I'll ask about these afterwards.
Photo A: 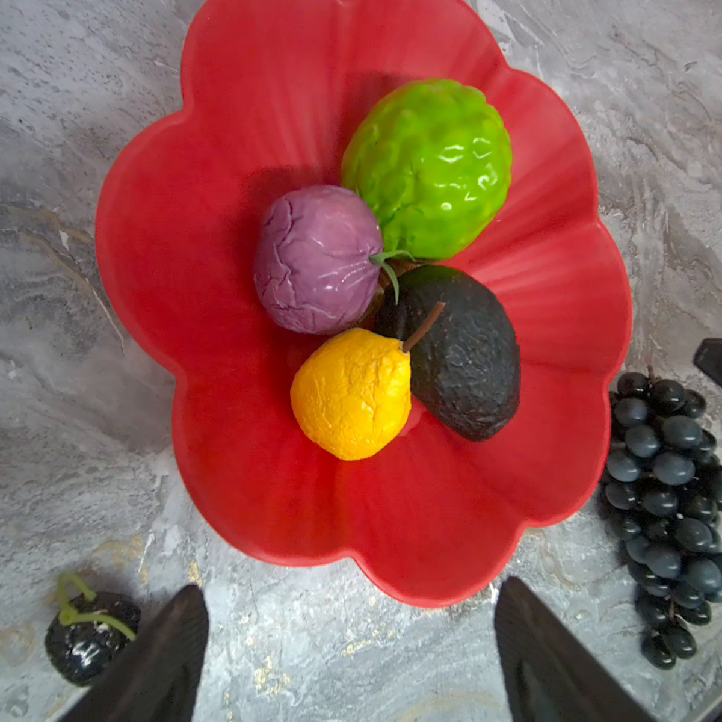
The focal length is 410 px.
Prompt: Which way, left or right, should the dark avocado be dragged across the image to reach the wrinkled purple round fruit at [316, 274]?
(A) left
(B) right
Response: A

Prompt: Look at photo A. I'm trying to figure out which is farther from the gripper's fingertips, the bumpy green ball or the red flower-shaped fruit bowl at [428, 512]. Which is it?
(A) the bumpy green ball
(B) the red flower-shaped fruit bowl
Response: A

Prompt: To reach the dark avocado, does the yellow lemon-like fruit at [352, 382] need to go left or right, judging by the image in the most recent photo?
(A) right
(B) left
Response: A

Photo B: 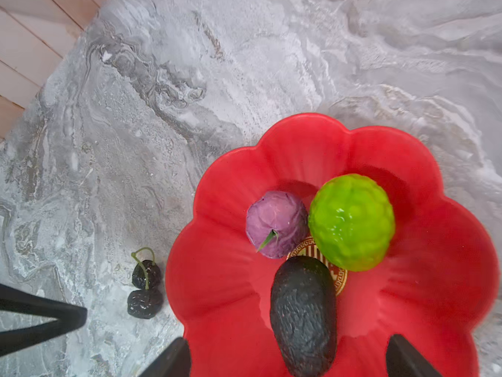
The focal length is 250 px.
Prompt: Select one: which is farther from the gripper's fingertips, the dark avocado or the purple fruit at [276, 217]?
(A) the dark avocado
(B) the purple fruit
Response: B

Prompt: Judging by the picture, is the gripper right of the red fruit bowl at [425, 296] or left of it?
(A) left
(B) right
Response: A

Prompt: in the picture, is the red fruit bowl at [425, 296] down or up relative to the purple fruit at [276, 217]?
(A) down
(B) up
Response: A

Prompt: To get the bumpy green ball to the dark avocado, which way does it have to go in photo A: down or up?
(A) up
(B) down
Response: B

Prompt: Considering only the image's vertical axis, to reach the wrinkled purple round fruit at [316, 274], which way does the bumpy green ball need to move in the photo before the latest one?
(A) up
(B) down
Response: B

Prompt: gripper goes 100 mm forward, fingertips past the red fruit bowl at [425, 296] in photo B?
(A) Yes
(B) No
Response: A

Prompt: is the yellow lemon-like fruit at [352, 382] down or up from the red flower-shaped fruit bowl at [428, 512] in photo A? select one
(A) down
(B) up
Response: B

